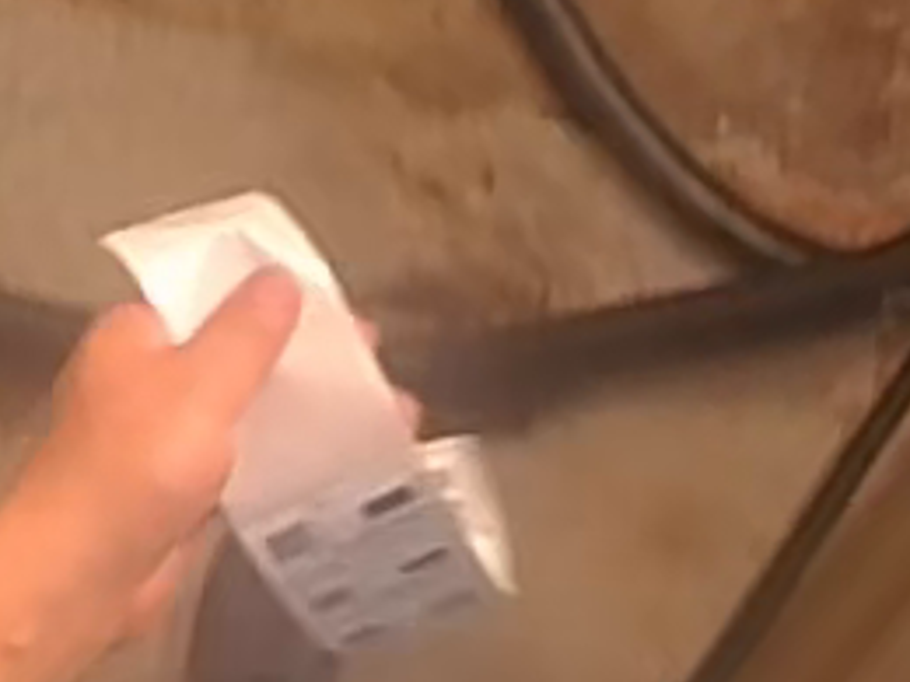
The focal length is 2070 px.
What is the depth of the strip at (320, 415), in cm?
65.8
